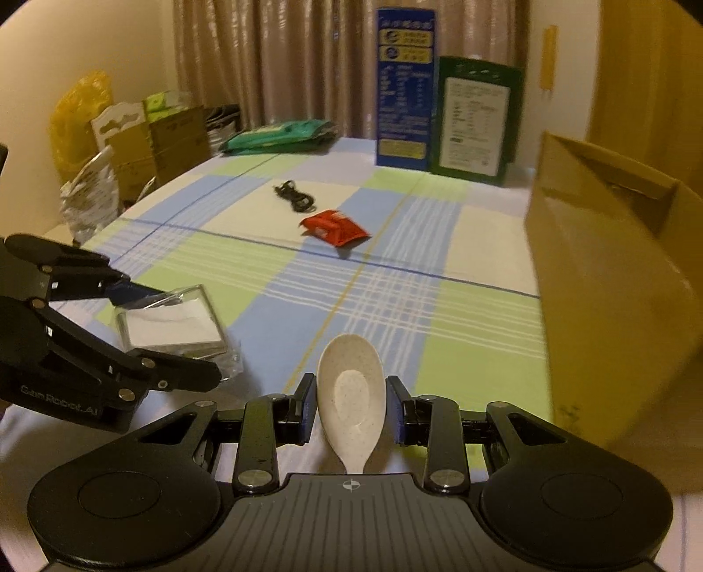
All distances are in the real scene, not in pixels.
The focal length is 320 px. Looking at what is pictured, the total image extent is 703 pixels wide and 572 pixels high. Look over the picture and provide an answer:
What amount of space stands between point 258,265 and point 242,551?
295 mm

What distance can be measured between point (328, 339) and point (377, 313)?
0.151ft

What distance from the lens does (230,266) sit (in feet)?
1.03

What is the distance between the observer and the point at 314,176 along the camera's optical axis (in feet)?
1.63

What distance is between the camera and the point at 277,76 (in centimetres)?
130.4

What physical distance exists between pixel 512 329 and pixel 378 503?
0.23 metres

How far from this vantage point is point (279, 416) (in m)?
0.10

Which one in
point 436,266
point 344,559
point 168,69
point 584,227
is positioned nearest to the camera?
point 344,559

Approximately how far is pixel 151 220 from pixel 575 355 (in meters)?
0.52

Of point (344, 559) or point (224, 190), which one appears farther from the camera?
point (224, 190)

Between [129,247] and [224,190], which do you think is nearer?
[129,247]

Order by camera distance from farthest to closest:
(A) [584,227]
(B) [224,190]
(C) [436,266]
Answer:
(B) [224,190], (C) [436,266], (A) [584,227]

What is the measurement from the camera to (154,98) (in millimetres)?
1064

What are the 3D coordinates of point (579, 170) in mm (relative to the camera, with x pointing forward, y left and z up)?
(179, -164, 97)

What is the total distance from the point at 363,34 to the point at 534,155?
89.4cm

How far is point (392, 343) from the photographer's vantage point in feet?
0.77

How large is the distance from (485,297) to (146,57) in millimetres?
2139

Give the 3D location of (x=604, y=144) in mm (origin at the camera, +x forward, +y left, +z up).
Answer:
(472, -531, 334)

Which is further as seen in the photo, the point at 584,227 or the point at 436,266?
the point at 436,266

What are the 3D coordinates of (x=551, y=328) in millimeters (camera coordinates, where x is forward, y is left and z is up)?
(220, -155, -18)

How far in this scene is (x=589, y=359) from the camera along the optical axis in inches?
5.65

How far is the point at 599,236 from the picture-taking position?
0.15m

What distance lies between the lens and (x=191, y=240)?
1.169ft
